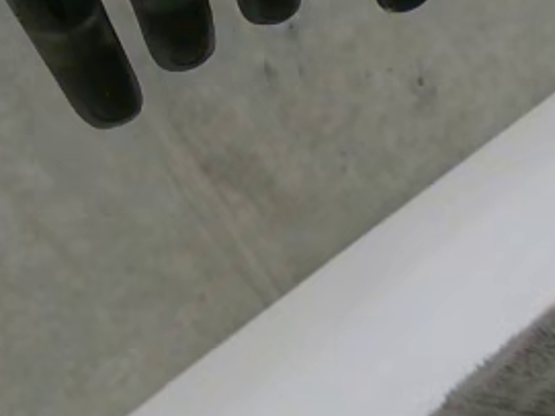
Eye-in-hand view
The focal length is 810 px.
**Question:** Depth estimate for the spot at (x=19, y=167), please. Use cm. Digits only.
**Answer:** 61.4

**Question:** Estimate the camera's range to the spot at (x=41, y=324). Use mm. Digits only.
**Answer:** 612

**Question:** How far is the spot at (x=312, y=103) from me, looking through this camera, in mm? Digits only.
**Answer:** 681

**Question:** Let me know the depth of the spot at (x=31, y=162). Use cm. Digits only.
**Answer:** 61.6

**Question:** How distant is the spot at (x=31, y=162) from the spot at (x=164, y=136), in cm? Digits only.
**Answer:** 9.5

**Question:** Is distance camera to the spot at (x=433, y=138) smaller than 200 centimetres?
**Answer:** yep

